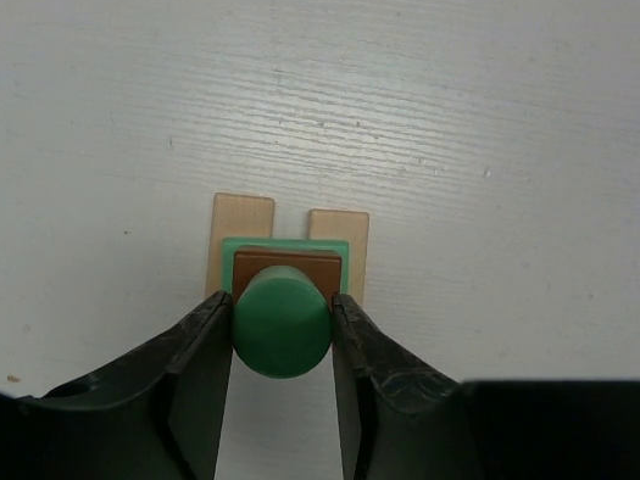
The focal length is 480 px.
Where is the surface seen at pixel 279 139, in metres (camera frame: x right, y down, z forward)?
(-0.021, -0.052, 0.250)

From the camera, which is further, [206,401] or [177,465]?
[206,401]

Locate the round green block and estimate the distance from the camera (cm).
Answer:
(280, 329), 13.6 cm

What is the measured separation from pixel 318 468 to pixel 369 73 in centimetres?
21.5

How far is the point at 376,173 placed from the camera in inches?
10.02

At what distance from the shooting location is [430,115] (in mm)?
254

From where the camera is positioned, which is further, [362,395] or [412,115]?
[412,115]

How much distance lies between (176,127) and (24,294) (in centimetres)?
12.0

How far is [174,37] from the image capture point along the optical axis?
0.24 m

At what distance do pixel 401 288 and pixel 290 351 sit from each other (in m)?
0.13

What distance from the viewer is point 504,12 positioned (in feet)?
0.83

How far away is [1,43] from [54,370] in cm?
17.3

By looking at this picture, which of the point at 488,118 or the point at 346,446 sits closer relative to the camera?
the point at 346,446

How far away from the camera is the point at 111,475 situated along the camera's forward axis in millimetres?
57

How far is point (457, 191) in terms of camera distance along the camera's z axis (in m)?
0.26

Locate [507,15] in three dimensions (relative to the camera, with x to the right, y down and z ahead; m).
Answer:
(0.098, -0.117, 0.254)

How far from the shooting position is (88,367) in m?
0.25

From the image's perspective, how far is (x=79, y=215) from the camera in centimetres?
24.5
